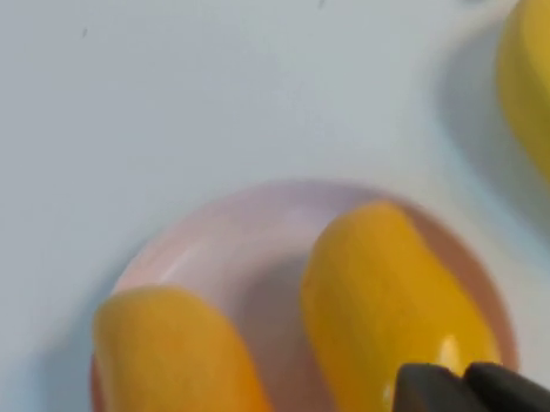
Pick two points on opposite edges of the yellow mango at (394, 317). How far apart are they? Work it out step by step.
Real size ≈ 6.5 cm
Opposite edges: (323, 375), (451, 272)
Size in pixels = √((451 − 323)² + (375 − 272)²) = 164 px
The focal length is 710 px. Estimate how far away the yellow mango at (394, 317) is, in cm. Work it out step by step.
Depth = focal length × real size ÷ size in pixels = 710 × 6.5 ÷ 164 = 28.1 cm
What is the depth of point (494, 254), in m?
0.331
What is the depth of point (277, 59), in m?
0.425
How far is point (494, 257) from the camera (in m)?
0.330
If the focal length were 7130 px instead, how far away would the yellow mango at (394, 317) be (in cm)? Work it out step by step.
Depth = focal length × real size ÷ size in pixels = 7130 × 6.5 ÷ 164 = 282.6 cm
